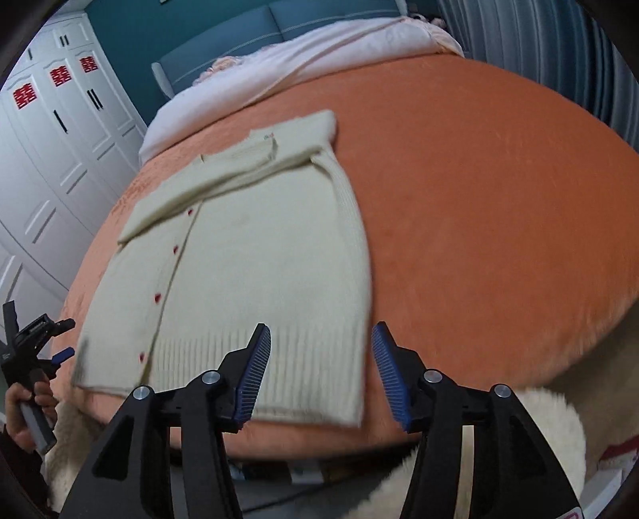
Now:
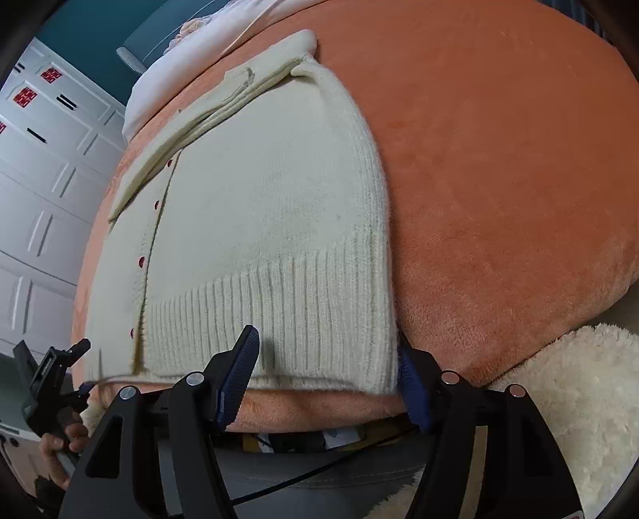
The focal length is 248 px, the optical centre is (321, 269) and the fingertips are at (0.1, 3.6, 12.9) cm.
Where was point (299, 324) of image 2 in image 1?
[297, 375]
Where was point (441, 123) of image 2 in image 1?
[422, 236]
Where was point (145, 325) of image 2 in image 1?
[156, 353]
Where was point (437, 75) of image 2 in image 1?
[429, 187]
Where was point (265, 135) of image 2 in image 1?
[283, 217]
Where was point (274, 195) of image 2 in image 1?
[284, 274]
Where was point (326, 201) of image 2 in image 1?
[325, 290]
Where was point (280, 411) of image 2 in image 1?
[269, 438]
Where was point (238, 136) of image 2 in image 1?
[258, 210]
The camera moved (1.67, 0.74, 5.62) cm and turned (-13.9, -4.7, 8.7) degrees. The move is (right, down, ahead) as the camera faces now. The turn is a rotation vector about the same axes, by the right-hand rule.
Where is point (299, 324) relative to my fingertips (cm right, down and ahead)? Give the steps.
In image 1: (297, 375)
Lens distortion: small
Corrected for the turn = (297, 375) rotated by (13.9, 4.7, -8.7) degrees = (329, 310)
Parallax in x = 329 - 299 = 30 px
Pixels from centre = 329 - 321 = 8 px
Depth = (focal length · move right - pixels from centre · move ahead) / parallax = (248 · 1.67 - 8 · 5.62) / 30 = (414.16 - 44.96) / 30 = 369.2 / 30 = 12.3 cm
Right of the camera = (x - centre x) · depth / focal length = (299 - 321) · 12.3 / 248 = -1.1 cm
Down from the camera = (y - centre y) · depth / focal length = (324 - 269) · 12.3 / 248 = 2.7 cm
Offset = (right, down, depth) - fingertips = (-1.1, 2.7, 12.3) - (0.1, 3.6, 12.9) = (-1.2, -0.9, -0.6) cm
Would the fingertips close on that exact spot? yes
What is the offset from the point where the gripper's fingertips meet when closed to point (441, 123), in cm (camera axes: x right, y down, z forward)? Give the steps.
In image 1: (422, 236)
Lens distortion: too large to triangulate
Estimated depth ≈ 13.8 cm
Right of the camera ≈ 8.5 cm
Down from the camera ≈ -10.3 cm
Offset = (right, down, depth) - fingertips = (8.5, -10.3, 13.8) - (0.1, 3.6, 12.9) = (8.4, -13.9, 0.9) cm
Would the fingertips close on that exact spot? no
